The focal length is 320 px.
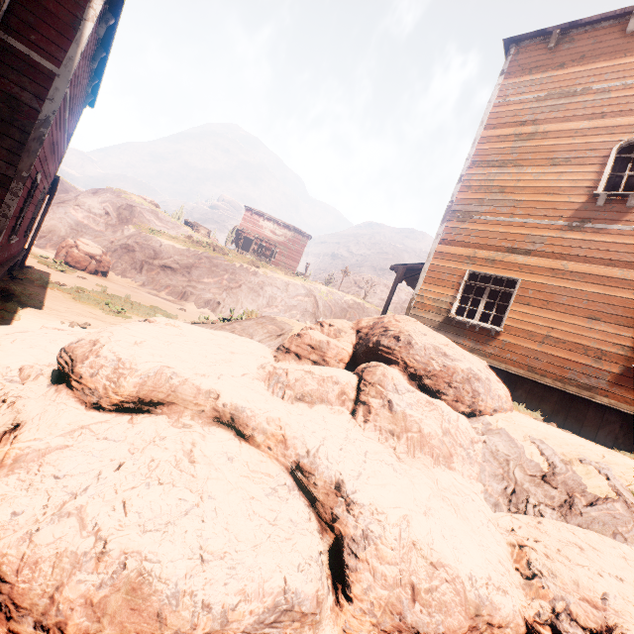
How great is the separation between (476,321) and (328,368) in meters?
6.25

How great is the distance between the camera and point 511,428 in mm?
4062

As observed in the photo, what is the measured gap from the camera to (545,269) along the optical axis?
8.24 m

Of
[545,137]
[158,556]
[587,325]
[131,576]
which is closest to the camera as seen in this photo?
[131,576]

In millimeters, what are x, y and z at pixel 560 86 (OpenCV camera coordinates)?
(7055, -6681, 9195)

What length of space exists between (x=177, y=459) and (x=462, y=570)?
222 cm

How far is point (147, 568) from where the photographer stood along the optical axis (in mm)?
1697

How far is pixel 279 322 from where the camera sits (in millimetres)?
8000

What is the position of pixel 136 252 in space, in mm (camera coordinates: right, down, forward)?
(-15835, -5683, 27766)

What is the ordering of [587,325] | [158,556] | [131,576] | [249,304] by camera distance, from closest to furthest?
[131,576] → [158,556] → [587,325] → [249,304]

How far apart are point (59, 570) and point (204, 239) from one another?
40.5 metres

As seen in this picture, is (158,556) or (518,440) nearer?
(158,556)

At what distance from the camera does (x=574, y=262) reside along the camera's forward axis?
793 centimetres

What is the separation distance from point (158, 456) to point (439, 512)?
93.6 inches

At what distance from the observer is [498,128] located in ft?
32.7

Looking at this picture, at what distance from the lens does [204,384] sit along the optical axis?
9.64 feet

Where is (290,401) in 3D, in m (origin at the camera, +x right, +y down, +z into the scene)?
(-0.31, 1.01, 3.77)

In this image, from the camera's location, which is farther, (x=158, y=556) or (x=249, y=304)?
(x=249, y=304)

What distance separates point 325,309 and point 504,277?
2141 centimetres

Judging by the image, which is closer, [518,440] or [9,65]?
[518,440]

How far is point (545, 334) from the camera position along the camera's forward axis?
25.8 ft

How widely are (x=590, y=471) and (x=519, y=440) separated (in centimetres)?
67

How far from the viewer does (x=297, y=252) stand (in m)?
46.4
